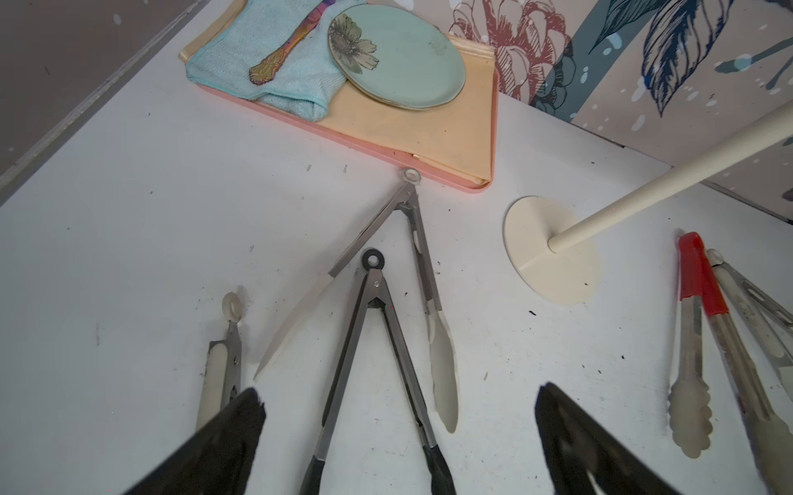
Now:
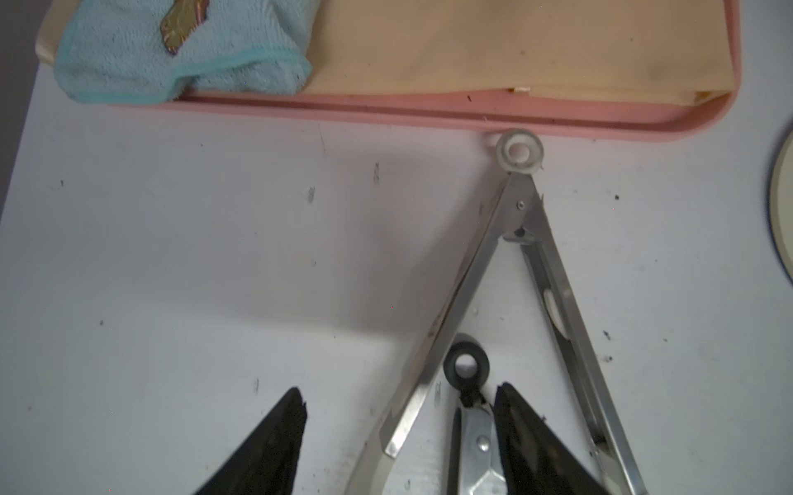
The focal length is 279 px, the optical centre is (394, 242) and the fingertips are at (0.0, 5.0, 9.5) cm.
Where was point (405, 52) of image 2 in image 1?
[370, 125]
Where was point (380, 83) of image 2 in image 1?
[356, 132]
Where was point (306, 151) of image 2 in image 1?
[311, 148]
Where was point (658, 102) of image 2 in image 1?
[467, 179]
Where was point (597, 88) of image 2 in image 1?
[445, 165]
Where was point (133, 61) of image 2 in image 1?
[232, 77]
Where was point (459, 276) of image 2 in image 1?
[376, 215]
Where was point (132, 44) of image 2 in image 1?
[233, 70]
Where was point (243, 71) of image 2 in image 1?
[292, 102]
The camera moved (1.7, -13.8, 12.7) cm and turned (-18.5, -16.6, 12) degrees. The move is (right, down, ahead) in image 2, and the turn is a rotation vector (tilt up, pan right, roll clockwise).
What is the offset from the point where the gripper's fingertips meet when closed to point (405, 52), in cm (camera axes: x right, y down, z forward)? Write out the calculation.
In image 1: (370, 125)
Lens distortion: small, but non-square pixels can throw off triangulation
Depth ≈ 16.1 cm
Right of the camera ≈ 0.6 cm
Down from the camera ≈ -10.3 cm
From the fingertips = (right, down, depth) - fingertips = (0.6, -10.3, 16.1) - (0.0, 5.0, 9.5) = (0.6, -15.3, 6.6) cm
Would closing now pinch that exact spot? no
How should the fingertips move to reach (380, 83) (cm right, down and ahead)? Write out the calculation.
In image 1: (356, 132)
Lens distortion: small, but non-square pixels can throw off triangulation
Depth ≈ 15.8 cm
Right of the camera ≈ -0.8 cm
Down from the camera ≈ -8.4 cm
From the fingertips = (right, down, depth) - fingertips = (-0.8, -8.4, 15.8) - (0.0, 5.0, 9.5) = (-0.8, -13.4, 6.3) cm
Would closing now pinch that exact spot? no
